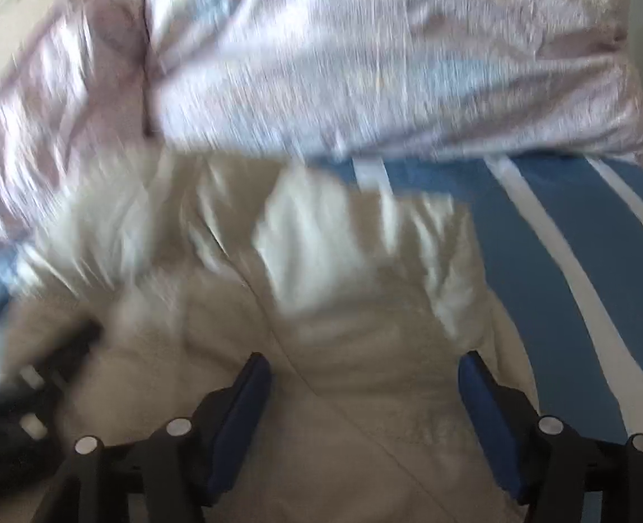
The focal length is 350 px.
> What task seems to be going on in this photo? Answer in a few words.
Handling or sorting fabric items
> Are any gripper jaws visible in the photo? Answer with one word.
Yes
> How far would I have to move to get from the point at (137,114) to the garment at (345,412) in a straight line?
15.4in.
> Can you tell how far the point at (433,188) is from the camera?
11.1in.
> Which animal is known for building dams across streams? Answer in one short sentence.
Beavers are known for building dams across streams.
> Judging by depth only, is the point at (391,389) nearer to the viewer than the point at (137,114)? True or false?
True.
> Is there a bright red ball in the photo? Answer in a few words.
No, there isn't.
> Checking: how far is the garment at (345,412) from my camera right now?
4.3in.
